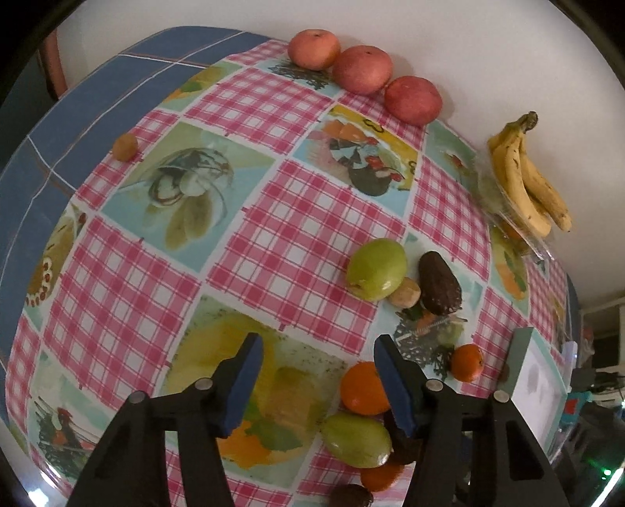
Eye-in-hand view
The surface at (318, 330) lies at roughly 16.8 cm from the camera.
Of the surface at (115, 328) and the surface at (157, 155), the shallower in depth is the surface at (115, 328).
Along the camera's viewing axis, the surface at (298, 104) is 21.3 cm out.
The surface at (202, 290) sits 15.1 cm from the camera.
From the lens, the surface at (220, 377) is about 7.1 cm away.
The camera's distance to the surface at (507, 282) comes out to 24.1 cm.
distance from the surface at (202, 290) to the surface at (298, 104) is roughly 21.5 cm
